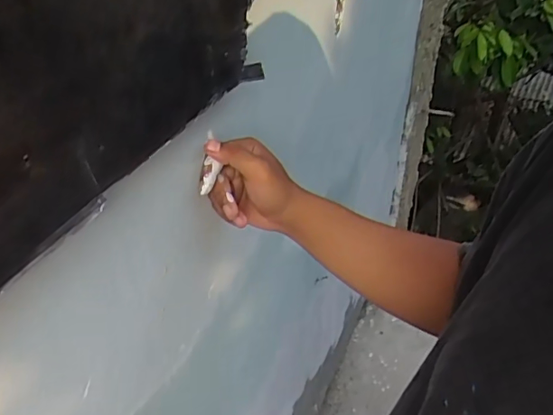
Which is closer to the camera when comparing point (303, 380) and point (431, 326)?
point (431, 326)

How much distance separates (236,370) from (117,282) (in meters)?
0.394

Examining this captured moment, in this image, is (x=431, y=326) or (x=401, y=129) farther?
(x=401, y=129)

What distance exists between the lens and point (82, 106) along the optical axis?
1.005 feet

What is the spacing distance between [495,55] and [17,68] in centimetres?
220.2

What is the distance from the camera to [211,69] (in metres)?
0.442

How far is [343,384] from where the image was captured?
5.522 ft

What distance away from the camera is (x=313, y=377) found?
1.331m

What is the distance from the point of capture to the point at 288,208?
0.529 meters

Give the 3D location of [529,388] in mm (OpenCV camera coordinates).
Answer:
(124, 89, 254)

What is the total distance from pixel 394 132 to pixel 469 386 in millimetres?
1425

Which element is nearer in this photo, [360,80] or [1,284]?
[1,284]

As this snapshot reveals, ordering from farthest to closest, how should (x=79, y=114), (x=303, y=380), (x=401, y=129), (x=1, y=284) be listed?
(x=401, y=129) > (x=303, y=380) > (x=79, y=114) > (x=1, y=284)

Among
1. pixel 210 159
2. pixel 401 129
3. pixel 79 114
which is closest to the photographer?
pixel 79 114

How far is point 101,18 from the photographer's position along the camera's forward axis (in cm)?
30.0

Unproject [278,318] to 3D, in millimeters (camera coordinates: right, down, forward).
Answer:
(4, 200, 935)

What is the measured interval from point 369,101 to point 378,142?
0.701ft

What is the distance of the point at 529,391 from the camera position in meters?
0.254

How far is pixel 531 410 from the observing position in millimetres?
248

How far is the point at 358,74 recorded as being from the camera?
1276 mm

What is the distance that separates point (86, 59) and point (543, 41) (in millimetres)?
2341

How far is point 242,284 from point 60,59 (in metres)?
0.479

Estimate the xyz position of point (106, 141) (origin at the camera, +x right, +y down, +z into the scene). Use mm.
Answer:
(-110, -43, 334)
